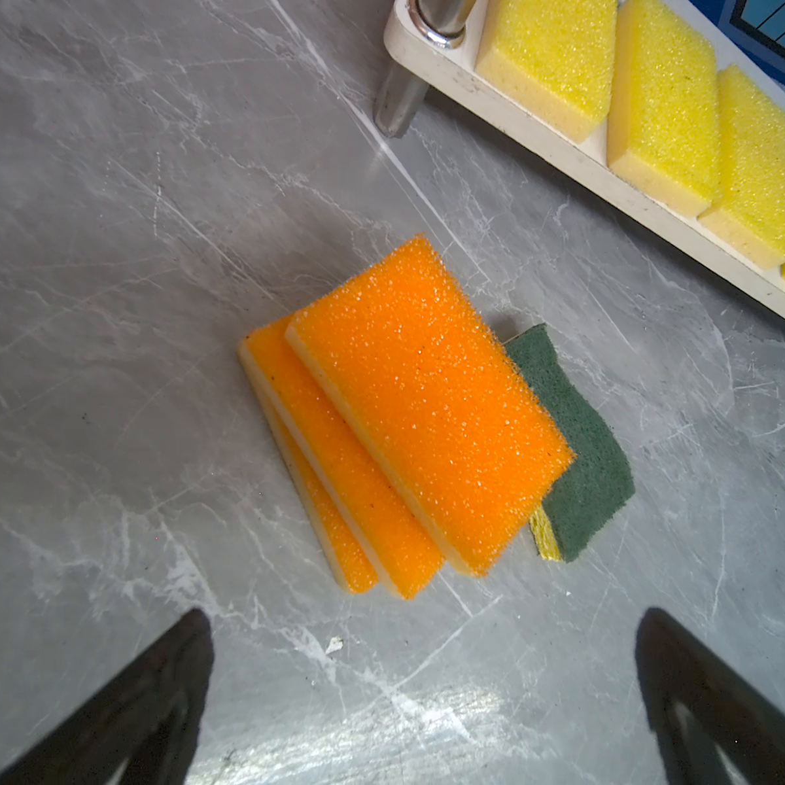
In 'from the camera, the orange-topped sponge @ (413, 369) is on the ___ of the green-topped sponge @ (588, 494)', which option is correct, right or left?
left

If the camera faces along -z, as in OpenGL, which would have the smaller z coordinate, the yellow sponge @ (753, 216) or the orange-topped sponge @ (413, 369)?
the yellow sponge

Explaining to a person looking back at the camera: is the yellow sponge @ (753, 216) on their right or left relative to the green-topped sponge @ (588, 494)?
left

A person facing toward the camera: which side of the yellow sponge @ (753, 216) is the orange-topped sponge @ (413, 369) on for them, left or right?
right

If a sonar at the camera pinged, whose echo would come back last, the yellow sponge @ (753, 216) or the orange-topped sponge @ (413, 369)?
the yellow sponge

